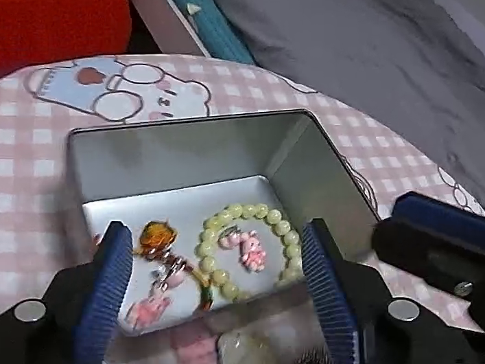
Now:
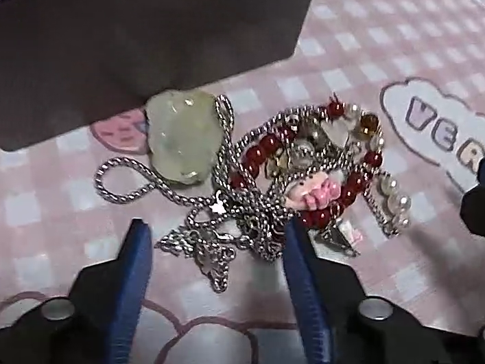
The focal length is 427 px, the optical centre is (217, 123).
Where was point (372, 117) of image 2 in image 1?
hidden
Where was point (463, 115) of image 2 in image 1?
hidden
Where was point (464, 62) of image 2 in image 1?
hidden
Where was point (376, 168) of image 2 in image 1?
out of view
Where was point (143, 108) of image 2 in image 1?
[213, 339]
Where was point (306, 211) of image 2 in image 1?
out of view
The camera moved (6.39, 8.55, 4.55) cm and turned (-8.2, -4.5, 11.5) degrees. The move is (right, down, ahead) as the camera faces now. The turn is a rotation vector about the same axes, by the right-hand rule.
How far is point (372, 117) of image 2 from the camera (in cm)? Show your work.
Same point in image 1: hidden, so can't triangulate
Depth by eye ≈ 17.6 cm
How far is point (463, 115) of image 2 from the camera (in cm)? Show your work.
Same point in image 1: hidden, so can't triangulate
Depth by eye ≈ 19.5 cm
